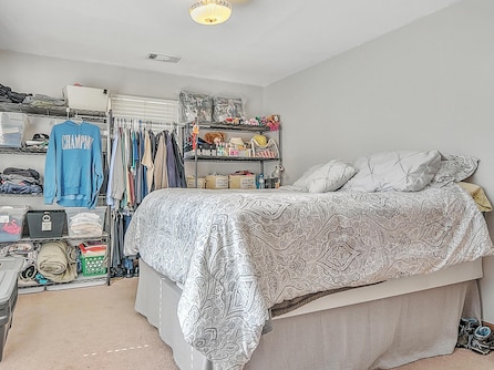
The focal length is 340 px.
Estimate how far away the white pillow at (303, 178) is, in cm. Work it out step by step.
Endpoints: (323, 163), (297, 189)
Real size ≈ 34.1 cm
Size in the image = √((323 − 297)² + (189 − 163)²) = 37 px
Depth = focal length × real size ÷ size in the image = 340 × 34.1 ÷ 37 = 313.4 cm
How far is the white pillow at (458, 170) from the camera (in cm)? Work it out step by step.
Endpoints: (431, 184), (479, 160)
Real size ≈ 37.1 cm
Size in the image = √((479 − 431)² + (184 − 160)²) = 54 px
Depth = focal length × real size ÷ size in the image = 340 × 37.1 ÷ 54 = 233.6 cm
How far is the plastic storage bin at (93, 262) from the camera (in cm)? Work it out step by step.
Endpoints: (93, 244), (93, 276)
Real size ≈ 32.3 cm
Size in the image = 276 − 244 = 32 px
Depth = focal length × real size ÷ size in the image = 340 × 32.3 ÷ 32 = 343.2 cm
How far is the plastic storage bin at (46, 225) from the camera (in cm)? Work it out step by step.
Endpoints: (26, 224), (67, 224)
Real size ≈ 39.4 cm
Size in the image = 67 − 26 = 41 px
Depth = focal length × real size ÷ size in the image = 340 × 39.4 ÷ 41 = 326.7 cm
